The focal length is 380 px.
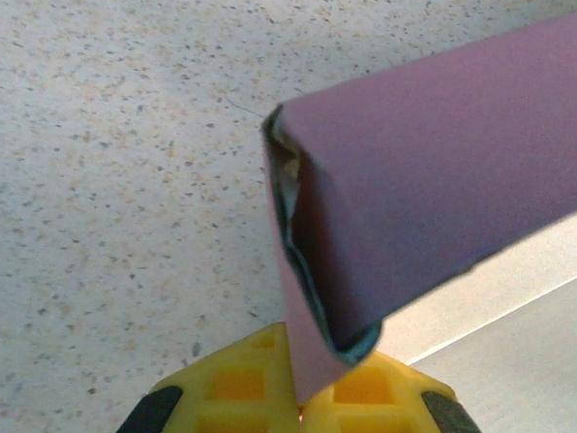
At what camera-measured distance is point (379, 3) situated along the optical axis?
232 mm

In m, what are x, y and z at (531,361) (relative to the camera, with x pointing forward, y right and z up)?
(0.158, 0.104, -0.062)

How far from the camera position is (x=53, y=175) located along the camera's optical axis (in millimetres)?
174

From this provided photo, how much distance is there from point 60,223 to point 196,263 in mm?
63

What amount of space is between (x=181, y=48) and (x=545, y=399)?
0.242m

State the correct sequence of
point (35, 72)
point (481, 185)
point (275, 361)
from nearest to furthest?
point (481, 185) < point (275, 361) < point (35, 72)

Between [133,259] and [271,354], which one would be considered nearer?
[271,354]

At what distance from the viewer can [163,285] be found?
0.534ft

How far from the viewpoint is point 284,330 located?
8.7cm

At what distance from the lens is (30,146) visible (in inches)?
7.00

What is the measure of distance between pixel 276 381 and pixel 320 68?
0.602ft

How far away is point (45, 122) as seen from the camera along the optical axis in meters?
0.183

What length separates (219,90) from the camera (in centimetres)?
19.9

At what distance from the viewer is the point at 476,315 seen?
160 mm

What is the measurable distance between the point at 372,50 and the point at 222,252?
0.480 ft

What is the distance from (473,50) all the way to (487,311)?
0.132 meters

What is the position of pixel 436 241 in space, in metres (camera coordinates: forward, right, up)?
(0.045, 0.018, -0.003)

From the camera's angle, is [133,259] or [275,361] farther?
[133,259]

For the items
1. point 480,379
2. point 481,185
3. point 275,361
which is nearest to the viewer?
point 481,185

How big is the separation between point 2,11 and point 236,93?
0.133 meters

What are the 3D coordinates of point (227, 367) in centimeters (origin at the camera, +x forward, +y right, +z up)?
(7.1, -1.1, -2.8)

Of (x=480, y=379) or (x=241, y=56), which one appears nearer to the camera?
(x=480, y=379)

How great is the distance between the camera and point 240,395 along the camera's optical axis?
7.2 cm
